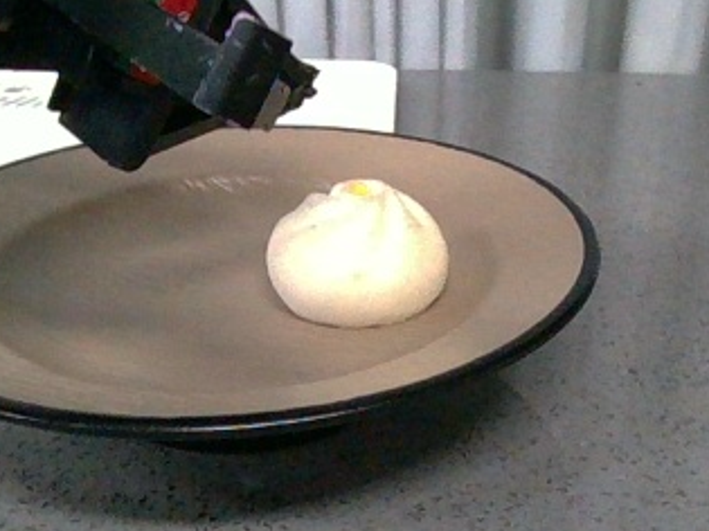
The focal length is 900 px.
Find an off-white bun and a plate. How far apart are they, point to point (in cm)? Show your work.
Off-white bun: pixel (354, 255), depth ≈ 26.7 cm
Plate: pixel (66, 291), depth ≈ 29.4 cm
Gap across the image ≈ 9.7 cm
Depth gap = 29.4 - 26.7 = 2.7 cm
Total distance = √(gap across the image² + depth gap²) = √(9.7² + 2.7²) = 10.1 cm
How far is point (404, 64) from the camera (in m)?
0.703
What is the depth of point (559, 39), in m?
0.688
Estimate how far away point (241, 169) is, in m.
0.361
